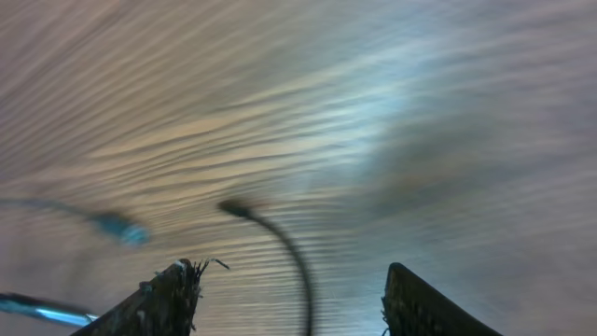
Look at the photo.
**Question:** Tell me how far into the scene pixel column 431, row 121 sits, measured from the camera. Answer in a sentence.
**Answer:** From the viewpoint of this photo, pixel column 431, row 121 is 16.1 cm away.

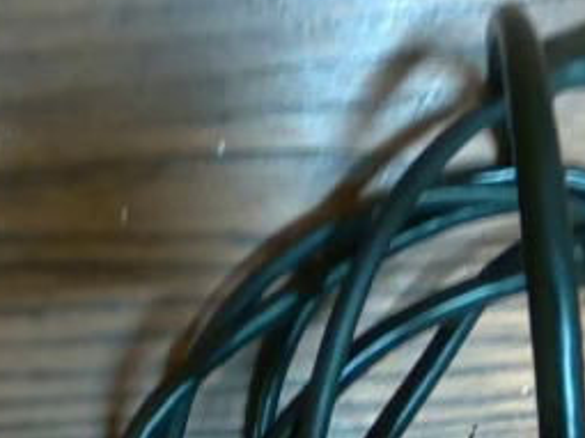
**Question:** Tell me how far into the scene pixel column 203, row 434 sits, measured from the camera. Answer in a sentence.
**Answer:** From the viewpoint of this photo, pixel column 203, row 434 is 13.5 cm away.

